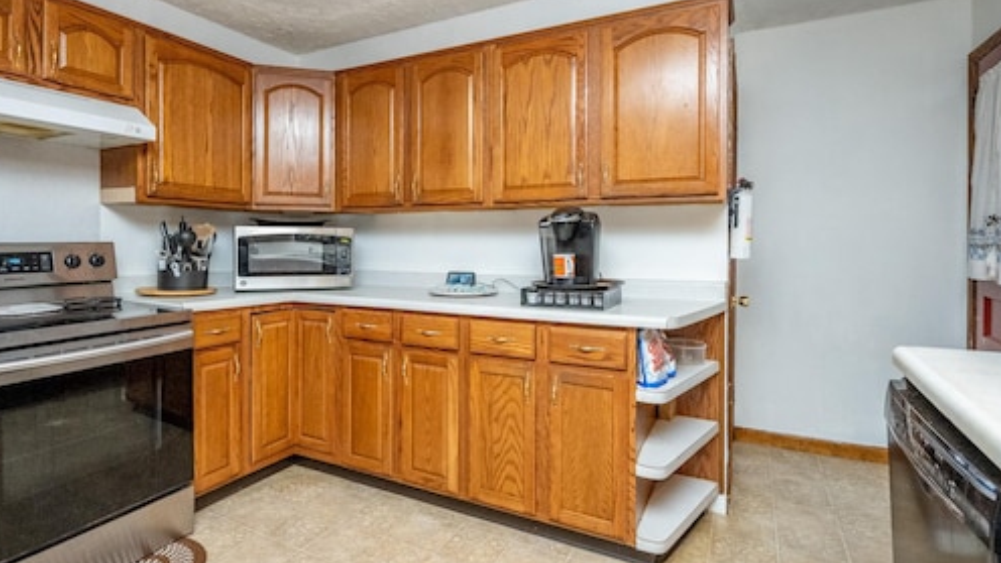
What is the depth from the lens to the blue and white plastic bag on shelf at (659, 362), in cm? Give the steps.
Opposite edges: (657, 329), (657, 388)
True size across the line of sight ~ 20.8 cm
Size in pixels = 388 - 329 = 59 px
Focal length ~ 570 px
Distance from the camera = focal length * true size / size in pixels = 570 * 20.8 / 59 = 200.9 cm
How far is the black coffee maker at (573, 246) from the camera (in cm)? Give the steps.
Opposite edges: (569, 207), (569, 284)
True size across the line of sight ~ 33.3 cm
Size in pixels = 284 - 207 = 77 px
Distance from the camera = focal length * true size / size in pixels = 570 * 33.3 / 77 = 246.5 cm
